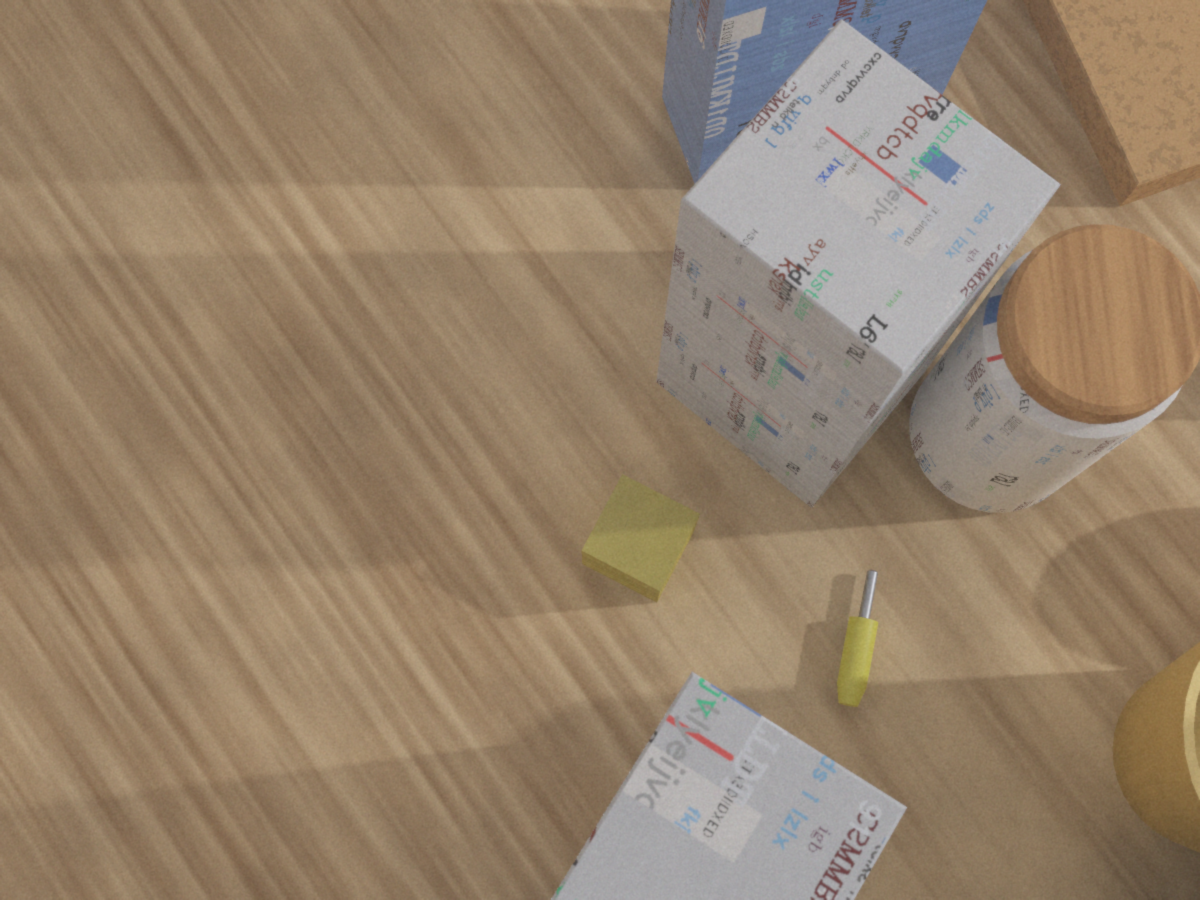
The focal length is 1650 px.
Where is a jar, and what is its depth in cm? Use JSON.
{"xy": [1057, 367], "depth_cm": 46.0}
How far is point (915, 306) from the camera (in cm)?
42.2
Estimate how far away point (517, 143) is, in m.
0.627
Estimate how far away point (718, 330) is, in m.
0.499
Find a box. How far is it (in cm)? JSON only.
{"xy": [835, 258], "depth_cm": 42.5}
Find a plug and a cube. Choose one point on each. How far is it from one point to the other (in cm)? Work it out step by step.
Plug: pixel (858, 648), depth: about 57.5 cm
Cube: pixel (639, 538), depth: about 56.3 cm
Gap in the image plane: about 8.6 cm
Depth gap = 57.5 - 56.3 = 1.2 cm
Total distance = sqrt(gap in the image plane^2 + depth gap^2) = sqrt(8.6^2 + 1.2^2) = 8.7 cm
